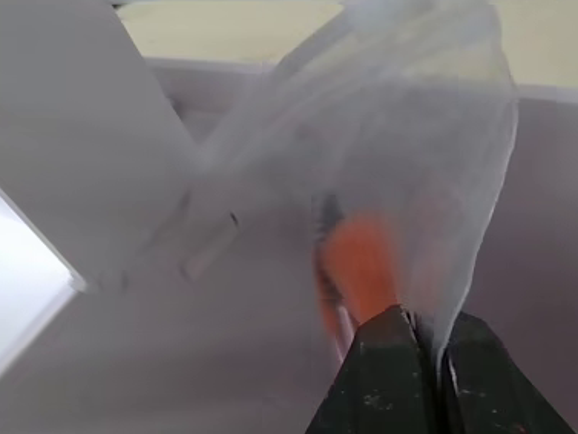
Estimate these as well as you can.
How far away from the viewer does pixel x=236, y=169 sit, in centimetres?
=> 13.5 centimetres, roughly.
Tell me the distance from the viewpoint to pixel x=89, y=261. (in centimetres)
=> It's about 12.0 centimetres away.
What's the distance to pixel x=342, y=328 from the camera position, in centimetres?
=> Approximately 11.9 centimetres.
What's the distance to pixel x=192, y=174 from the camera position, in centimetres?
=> Somewhere near 13.2 centimetres.
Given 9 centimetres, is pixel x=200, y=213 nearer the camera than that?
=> no
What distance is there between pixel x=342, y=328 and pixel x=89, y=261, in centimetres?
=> Around 5.1 centimetres, point to point.
